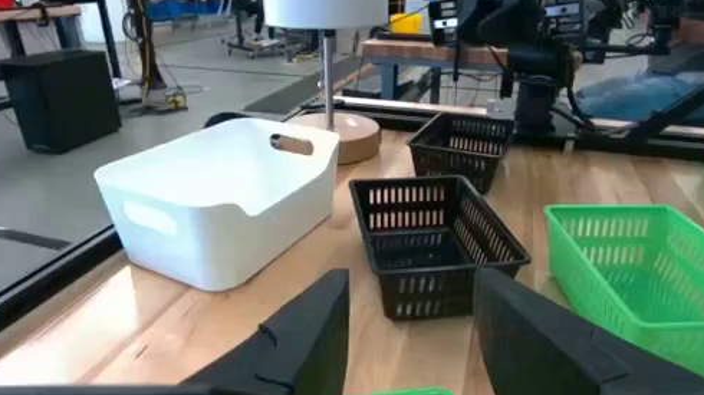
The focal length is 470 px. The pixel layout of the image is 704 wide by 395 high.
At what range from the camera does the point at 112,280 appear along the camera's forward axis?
0.380m

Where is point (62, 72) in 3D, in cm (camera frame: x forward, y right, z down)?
(298.4, -179.3, -77.4)

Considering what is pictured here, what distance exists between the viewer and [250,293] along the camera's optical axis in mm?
363

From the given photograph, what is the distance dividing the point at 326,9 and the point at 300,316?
507 mm

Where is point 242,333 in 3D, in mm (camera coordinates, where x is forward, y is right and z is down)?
(323, -76, 95)

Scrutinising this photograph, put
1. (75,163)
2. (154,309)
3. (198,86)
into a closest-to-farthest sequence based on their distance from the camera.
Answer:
1. (154,309)
2. (75,163)
3. (198,86)

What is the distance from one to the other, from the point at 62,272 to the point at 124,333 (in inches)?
3.59

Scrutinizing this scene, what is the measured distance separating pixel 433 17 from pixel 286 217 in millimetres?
317

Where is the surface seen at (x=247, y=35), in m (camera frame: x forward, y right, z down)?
(5.676, -1.235, -1.935)

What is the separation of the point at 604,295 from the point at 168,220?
30.1 centimetres

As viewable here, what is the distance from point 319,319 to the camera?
76 millimetres

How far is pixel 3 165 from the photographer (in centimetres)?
285.2

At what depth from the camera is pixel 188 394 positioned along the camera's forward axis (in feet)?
0.112

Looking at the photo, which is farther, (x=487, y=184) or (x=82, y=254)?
(x=487, y=184)

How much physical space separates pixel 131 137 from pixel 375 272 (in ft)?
11.175

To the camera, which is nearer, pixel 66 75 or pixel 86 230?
pixel 86 230

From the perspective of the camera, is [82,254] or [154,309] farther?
[82,254]

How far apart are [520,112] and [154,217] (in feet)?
1.718

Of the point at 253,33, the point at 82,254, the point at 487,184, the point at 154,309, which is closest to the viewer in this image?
the point at 154,309

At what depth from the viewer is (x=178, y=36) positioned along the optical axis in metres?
5.305

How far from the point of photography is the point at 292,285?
1.221 feet

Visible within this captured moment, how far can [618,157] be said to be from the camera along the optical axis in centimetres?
62.6

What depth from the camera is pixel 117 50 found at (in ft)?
13.706
